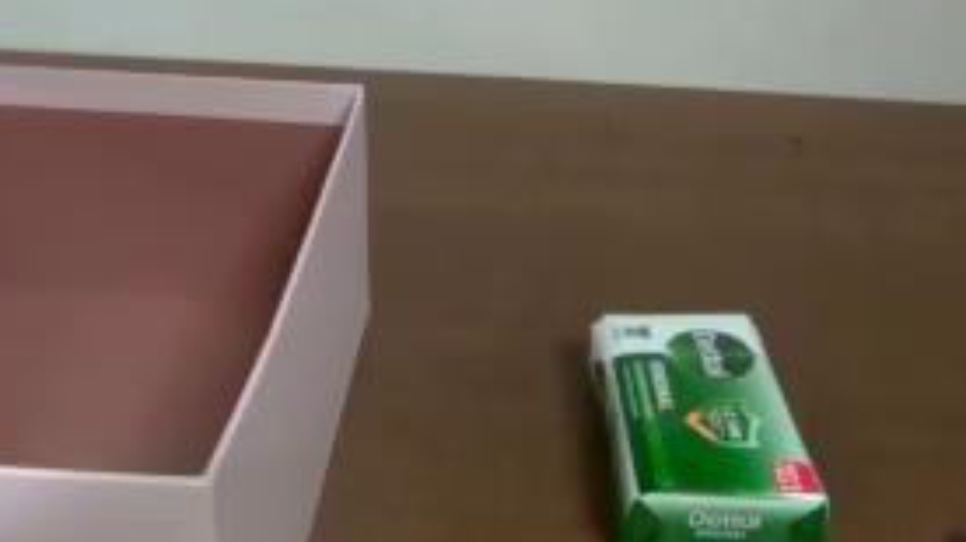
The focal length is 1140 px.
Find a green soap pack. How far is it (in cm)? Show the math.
Pixel: (719, 480)
Edges: (610, 439), (795, 428)
Apparent size = sqrt((795 - 610)^2 + (439 - 428)^2) = 185 px
Physical size ≈ 5.5 cm
Distance from the camera = focal length * physical size / apparent size = 1140 * 5.5 / 185 = 33.9 cm
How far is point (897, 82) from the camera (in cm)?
61.2
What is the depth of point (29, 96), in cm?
39.0
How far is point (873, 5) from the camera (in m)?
0.593
